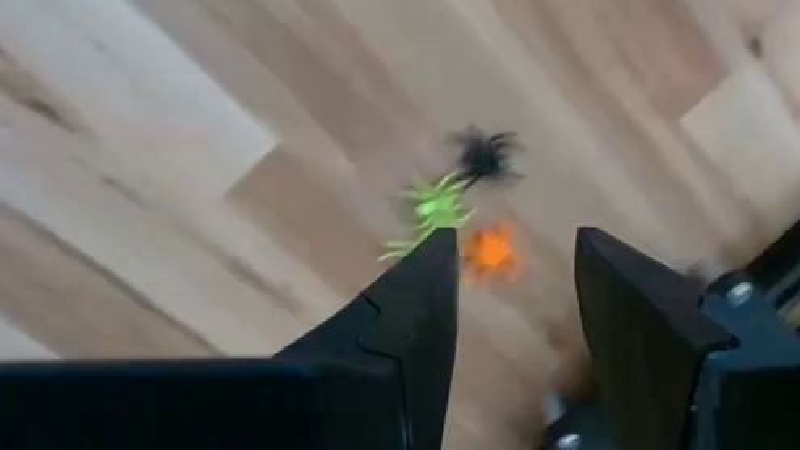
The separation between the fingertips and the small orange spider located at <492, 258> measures 5.3 inches.
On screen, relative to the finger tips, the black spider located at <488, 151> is higher.
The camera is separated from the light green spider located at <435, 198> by 9.0 inches.
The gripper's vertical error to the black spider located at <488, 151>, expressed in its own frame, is 0.8 inches down.
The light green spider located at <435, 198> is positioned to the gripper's left.
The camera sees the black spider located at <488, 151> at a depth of 9.0 inches.
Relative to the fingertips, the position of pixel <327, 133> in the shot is higher.
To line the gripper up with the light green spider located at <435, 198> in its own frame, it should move 1.1 inches to the left and 1.6 inches down.
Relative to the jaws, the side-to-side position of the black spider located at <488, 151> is 0.2 inches to the left.
